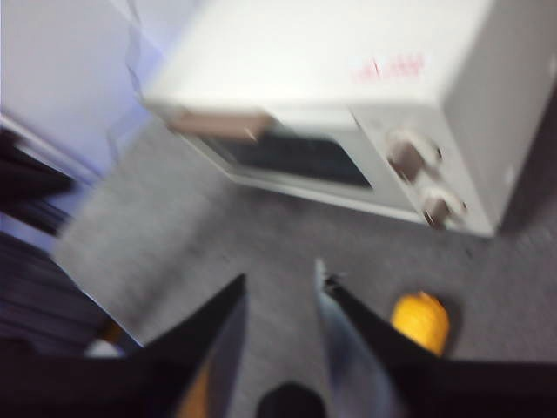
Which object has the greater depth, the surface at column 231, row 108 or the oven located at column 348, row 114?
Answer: the surface at column 231, row 108
